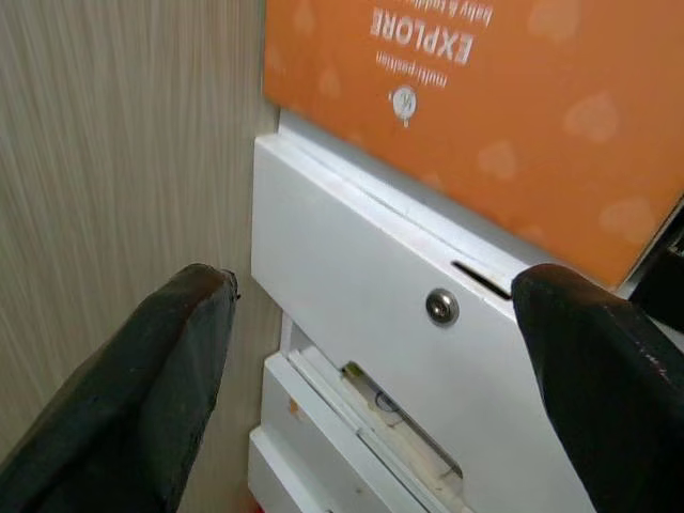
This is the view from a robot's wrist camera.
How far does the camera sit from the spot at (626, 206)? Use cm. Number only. 16.9
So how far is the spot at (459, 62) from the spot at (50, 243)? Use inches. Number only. 10.0
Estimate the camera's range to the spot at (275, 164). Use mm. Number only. 312
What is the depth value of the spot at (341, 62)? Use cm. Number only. 24.5
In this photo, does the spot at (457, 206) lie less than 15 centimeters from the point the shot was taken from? no
